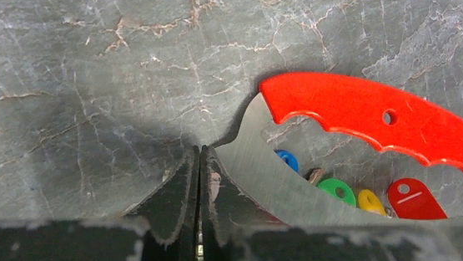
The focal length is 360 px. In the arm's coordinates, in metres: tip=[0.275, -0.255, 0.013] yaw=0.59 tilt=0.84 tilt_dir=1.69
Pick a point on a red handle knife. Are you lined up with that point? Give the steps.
Red handle knife: at (379, 121)
Spot straight below the gripper: (195, 152)
Offset right in the image ≈ 0.075 m
Offset up in the image ≈ 0.012 m
Image right, in the arm's axes = (cos(yaw), sin(yaw)) = (cos(0.59), sin(0.59)) = (0.831, 0.556)
Image up, in the arm's axes = (-sin(yaw), cos(yaw)) = (-0.556, 0.831)
Move = offset right × image right + offset up × image up = 0.075 × (0.831, 0.556) + 0.012 × (-0.556, 0.831) = (0.056, 0.052) m
Goal = tip + move = (0.275, -0.255) + (0.056, 0.052) = (0.331, -0.203) m
Distance to move = √(0.056² + 0.052²) = 0.076 m
Lined up (within 0.02 m)? 0.076 ≥ 0.02, so no
